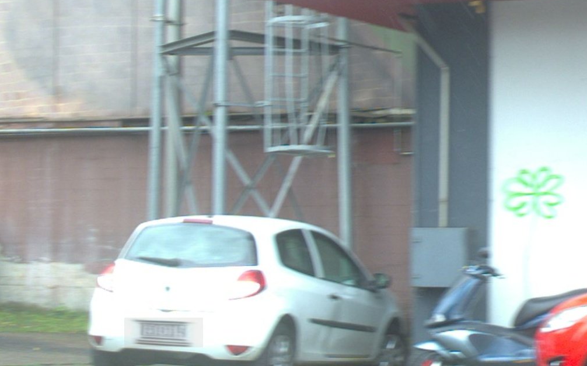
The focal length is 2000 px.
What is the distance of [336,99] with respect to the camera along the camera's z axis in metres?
24.2

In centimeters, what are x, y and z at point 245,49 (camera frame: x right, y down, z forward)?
(-54, -151, 2268)

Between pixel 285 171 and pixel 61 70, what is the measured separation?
13.1 feet

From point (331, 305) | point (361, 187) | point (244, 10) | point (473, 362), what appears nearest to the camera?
point (473, 362)

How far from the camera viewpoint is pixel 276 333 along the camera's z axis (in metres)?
16.4

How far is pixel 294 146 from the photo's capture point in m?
22.2

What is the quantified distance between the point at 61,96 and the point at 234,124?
602 centimetres

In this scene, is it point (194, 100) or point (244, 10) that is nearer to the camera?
point (244, 10)

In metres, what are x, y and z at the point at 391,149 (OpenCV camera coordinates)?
(1.24, -0.42, 25.34)

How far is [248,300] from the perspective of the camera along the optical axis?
16413 millimetres

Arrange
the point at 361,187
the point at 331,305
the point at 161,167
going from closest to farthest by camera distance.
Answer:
the point at 331,305, the point at 361,187, the point at 161,167

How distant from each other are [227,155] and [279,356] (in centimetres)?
1016

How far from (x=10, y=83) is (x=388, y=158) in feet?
20.1

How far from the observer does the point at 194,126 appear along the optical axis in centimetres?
2538

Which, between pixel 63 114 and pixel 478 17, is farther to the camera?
pixel 63 114

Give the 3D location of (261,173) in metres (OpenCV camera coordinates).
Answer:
(-0.39, -0.11, 24.90)

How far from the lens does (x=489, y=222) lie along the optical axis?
16.8m

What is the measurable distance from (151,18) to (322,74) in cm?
278

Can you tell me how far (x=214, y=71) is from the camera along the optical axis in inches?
1058

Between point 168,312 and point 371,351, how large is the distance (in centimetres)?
244

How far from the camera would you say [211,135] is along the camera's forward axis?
26582 millimetres

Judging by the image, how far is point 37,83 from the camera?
28.3 meters

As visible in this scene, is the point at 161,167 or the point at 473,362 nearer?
the point at 473,362
